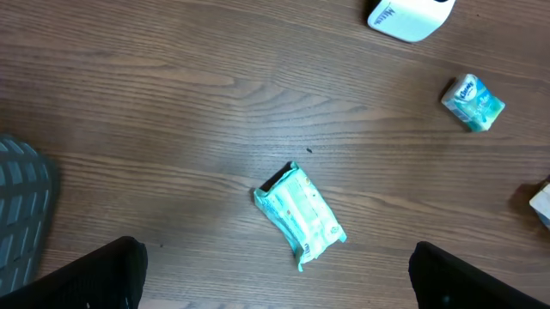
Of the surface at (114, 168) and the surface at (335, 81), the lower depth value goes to the surface at (114, 168).
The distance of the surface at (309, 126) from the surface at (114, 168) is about 9.7 inches.
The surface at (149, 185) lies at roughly 13.1 inches from the camera.
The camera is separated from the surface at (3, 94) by 12.0 inches.
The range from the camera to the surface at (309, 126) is 14.7 inches.
